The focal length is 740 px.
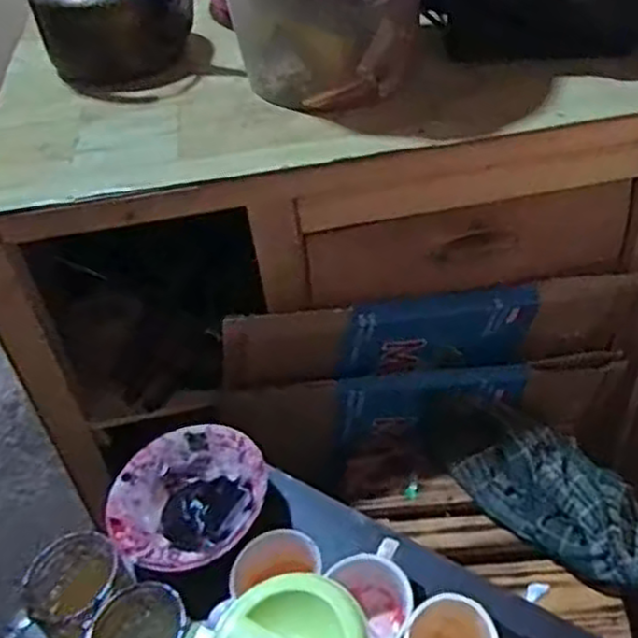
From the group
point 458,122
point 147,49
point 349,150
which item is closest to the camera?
point 349,150

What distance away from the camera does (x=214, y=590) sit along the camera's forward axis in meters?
0.757

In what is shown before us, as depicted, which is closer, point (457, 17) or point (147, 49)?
point (457, 17)

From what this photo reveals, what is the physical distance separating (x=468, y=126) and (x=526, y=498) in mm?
456

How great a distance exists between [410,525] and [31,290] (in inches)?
20.65

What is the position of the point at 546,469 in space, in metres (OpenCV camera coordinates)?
(0.284, 0.184, 0.924)

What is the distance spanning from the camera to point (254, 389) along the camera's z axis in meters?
0.921

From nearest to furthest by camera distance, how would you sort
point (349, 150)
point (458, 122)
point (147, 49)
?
1. point (349, 150)
2. point (458, 122)
3. point (147, 49)

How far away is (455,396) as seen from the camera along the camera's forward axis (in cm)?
95.8

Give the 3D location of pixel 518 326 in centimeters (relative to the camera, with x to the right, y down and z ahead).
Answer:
(25.2, 0.9, 91.6)

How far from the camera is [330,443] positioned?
0.975 meters

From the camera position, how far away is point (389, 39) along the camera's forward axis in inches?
31.08

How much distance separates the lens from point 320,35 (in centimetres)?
76.4

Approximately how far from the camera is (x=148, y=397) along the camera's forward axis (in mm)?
1026

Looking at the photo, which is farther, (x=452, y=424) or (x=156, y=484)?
(x=452, y=424)

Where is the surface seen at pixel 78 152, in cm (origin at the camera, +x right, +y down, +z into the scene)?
(-26.2, -18.5, 82.8)

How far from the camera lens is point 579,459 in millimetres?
926

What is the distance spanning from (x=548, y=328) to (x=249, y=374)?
0.371 m

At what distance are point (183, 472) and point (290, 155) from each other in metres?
0.365

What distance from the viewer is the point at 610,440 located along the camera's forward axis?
3.462ft

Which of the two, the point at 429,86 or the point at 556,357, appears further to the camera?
the point at 556,357

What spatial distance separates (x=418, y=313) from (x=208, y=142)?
0.326 metres

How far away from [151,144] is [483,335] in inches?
18.07
